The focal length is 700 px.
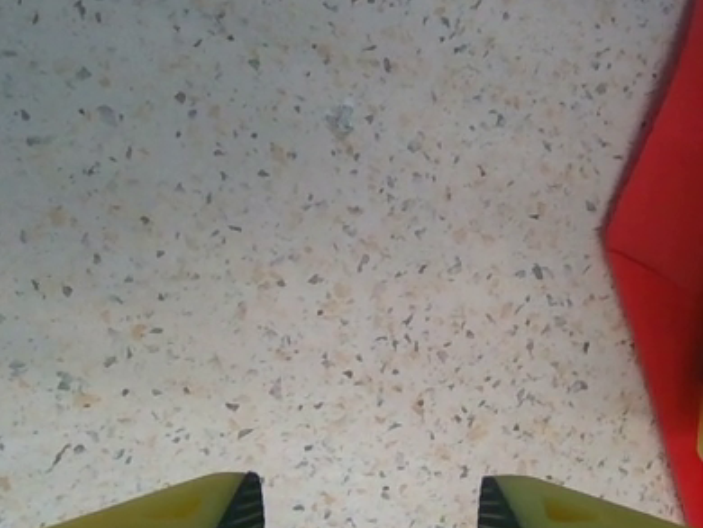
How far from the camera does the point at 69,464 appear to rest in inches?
6.42

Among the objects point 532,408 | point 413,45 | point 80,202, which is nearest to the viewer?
point 80,202

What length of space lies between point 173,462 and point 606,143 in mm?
151

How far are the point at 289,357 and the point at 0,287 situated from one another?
69 millimetres

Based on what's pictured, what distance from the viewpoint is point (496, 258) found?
0.651 feet

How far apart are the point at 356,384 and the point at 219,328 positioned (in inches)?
1.56

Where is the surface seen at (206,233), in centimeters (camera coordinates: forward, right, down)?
(17.0, -3.5, -0.7)

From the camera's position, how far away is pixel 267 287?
0.176 meters

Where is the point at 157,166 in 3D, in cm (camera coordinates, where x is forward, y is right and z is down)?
(16.5, -4.5, -2.3)

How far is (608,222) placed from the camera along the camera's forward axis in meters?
0.208

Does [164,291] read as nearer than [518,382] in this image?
Yes

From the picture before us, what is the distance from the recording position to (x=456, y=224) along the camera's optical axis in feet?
0.635

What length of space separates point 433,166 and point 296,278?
4.8 centimetres

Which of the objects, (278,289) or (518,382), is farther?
(518,382)

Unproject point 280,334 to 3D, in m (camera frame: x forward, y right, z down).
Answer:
(0.178, -0.018, 0.018)

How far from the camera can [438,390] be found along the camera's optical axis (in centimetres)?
19.5

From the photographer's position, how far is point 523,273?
20.2 cm

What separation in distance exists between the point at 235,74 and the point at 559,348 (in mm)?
121

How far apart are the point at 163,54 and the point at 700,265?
17.4 centimetres

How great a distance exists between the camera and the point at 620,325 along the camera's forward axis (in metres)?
0.216

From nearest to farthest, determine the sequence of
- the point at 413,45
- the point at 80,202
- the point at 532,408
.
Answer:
the point at 80,202 < the point at 413,45 < the point at 532,408

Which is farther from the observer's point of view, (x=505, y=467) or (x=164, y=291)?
(x=505, y=467)

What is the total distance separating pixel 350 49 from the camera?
17.9 centimetres
